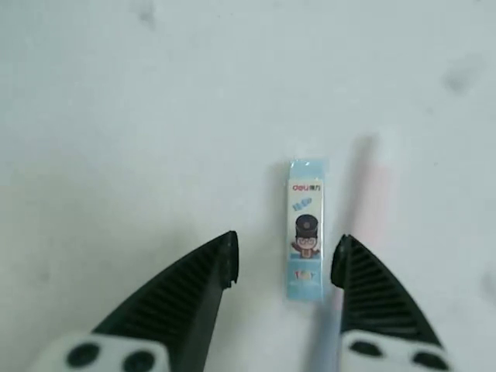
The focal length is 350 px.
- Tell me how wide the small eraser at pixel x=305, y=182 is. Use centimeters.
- 1.6 centimeters.
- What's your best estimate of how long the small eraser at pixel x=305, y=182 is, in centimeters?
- 6.4 centimeters.
